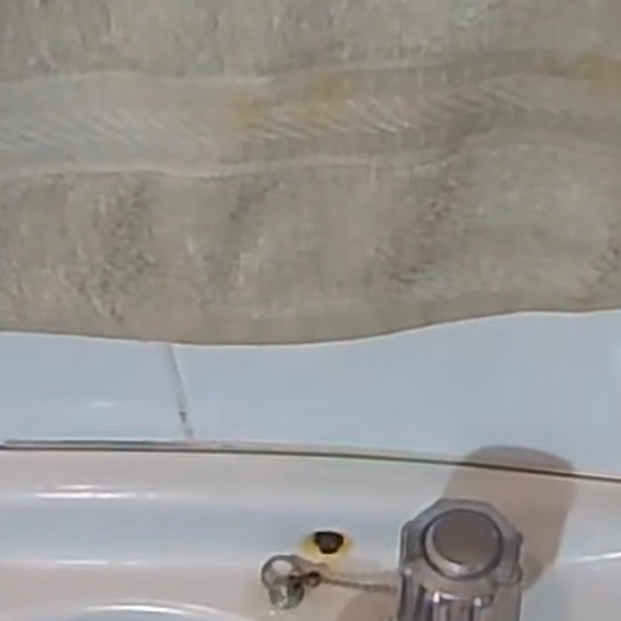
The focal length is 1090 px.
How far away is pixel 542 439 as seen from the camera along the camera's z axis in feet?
1.49

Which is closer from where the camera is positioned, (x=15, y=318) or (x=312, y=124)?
(x=312, y=124)

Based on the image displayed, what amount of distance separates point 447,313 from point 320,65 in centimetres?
9.3

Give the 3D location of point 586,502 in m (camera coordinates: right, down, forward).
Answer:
(0.118, 0.082, 0.454)

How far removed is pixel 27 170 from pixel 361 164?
91 mm

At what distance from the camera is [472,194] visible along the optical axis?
307 mm

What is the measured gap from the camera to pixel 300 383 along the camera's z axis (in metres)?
0.45

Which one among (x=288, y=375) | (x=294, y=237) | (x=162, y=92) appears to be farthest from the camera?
(x=288, y=375)

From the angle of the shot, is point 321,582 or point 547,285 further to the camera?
point 321,582

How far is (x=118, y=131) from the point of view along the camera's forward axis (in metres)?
0.30

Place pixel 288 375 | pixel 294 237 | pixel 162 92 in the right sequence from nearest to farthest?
pixel 162 92
pixel 294 237
pixel 288 375

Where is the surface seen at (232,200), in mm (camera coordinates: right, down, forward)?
(-21, -30, 308)

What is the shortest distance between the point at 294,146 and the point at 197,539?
0.768 ft

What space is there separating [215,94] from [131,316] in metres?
0.09

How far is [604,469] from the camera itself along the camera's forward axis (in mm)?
456

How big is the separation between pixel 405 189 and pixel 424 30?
0.04 m

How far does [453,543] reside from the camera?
0.38 m

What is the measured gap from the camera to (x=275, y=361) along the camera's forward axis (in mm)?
448

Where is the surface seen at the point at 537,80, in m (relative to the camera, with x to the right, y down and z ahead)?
(0.058, -0.058, 0.281)

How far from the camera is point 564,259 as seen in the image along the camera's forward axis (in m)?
0.32

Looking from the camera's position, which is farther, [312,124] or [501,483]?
[501,483]

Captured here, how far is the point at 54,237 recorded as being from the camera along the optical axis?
1.067ft

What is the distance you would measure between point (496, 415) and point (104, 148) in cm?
21.6
